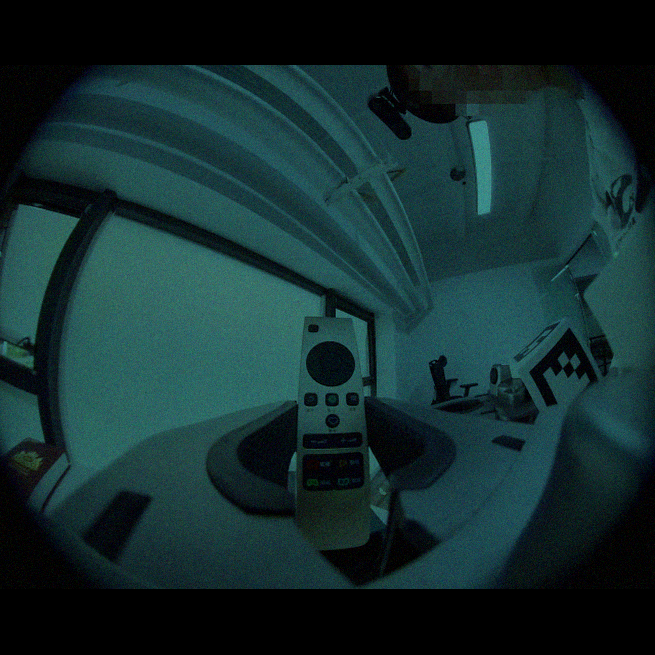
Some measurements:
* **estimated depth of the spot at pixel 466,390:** 1.47 m.
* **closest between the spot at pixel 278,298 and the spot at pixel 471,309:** The spot at pixel 278,298.
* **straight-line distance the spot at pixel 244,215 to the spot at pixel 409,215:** 2.51 m.
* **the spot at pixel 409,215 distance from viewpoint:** 1.99 m.
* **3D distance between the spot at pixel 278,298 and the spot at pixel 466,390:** 2.33 m.
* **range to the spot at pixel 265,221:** 0.64 m.
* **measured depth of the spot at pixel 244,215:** 0.59 m.
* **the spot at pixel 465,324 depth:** 2.01 m.
